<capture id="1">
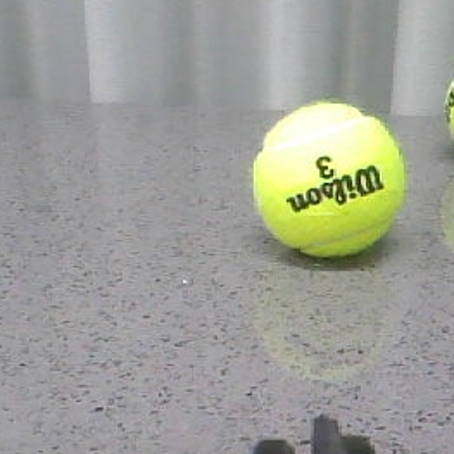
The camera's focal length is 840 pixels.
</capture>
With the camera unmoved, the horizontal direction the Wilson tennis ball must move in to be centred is left.
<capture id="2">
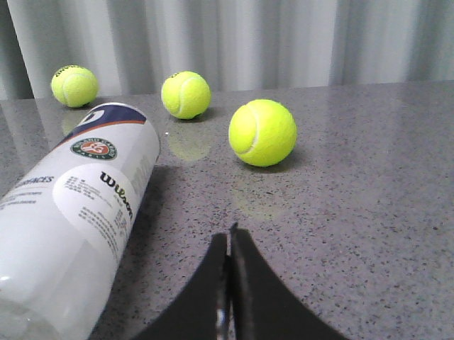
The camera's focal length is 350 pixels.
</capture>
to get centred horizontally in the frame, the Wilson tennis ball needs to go right.
